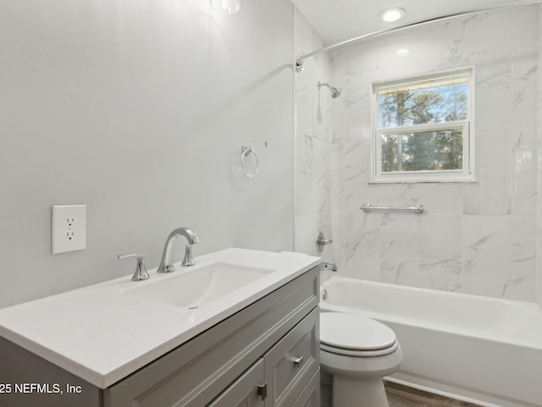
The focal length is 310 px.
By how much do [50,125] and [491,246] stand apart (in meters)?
2.61

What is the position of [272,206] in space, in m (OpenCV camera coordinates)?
(0.01, 0.02, 1.87)

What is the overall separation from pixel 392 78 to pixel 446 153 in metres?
0.75

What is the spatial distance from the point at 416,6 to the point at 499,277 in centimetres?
201

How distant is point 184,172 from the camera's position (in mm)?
1249

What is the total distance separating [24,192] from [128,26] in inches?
24.6

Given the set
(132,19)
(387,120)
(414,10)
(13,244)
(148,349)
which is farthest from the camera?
(387,120)

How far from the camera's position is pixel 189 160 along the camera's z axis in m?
1.27

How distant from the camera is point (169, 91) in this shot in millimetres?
1177

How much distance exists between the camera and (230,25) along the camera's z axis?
1.49 meters

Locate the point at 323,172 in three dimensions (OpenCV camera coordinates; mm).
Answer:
(448, -259, 2588)

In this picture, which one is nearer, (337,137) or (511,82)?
(511,82)

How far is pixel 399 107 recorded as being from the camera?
256 centimetres

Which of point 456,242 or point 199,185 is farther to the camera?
point 456,242

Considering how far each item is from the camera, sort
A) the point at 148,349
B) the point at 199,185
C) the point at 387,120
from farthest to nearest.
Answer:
1. the point at 387,120
2. the point at 199,185
3. the point at 148,349

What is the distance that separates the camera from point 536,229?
2.04 m

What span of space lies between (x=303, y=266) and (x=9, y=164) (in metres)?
0.89

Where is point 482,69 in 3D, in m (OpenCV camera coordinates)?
(1.54, -0.98, 2.17)

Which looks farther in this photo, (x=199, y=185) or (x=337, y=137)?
(x=337, y=137)

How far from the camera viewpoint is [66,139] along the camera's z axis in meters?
0.87

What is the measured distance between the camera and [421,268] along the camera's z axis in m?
2.41

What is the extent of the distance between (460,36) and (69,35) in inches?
99.6

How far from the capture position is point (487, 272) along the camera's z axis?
2.18 metres
